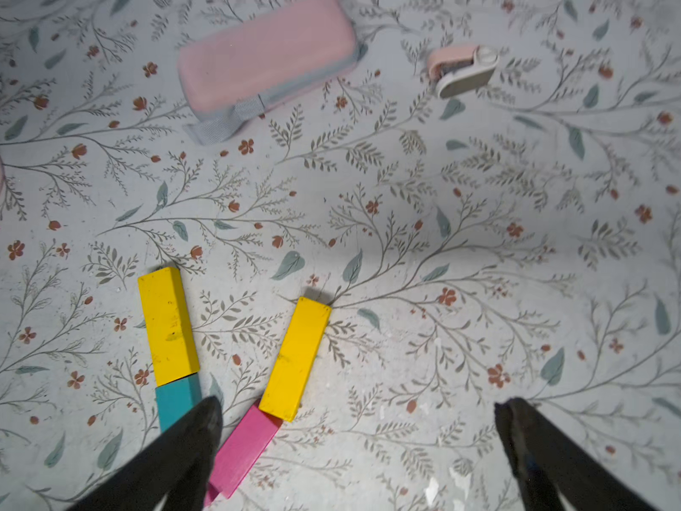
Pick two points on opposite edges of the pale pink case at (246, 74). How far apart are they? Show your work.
Real size ≈ 16.9 cm
Opposite edges: (187, 100), (352, 30)
Apparent size = √((352 − 187)² + (100 − 30)²) = 179 px
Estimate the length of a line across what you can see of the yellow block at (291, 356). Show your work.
Real size ≈ 2.9 cm
Opposite edges: (279, 352), (311, 365)
Apparent size = √((311 − 279)² + (365 − 352)²) = 35 px
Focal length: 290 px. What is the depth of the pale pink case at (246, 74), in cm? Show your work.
Distance = focal length × real size / apparent size = 290 × 16.9 / 179 = 27.4 cm
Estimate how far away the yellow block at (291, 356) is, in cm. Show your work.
Distance = focal length × real size / apparent size = 290 × 2.9 / 35 = 24.0 cm
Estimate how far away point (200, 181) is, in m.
0.292
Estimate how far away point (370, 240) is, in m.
0.278
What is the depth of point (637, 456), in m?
0.238
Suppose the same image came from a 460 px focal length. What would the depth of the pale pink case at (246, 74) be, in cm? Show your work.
Distance = focal length × real size / apparent size = 460 × 16.9 / 179 = 43.4 cm
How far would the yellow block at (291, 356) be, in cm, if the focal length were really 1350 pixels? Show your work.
Distance = focal length × real size / apparent size = 1350 × 2.9 / 35 = 111.9 cm
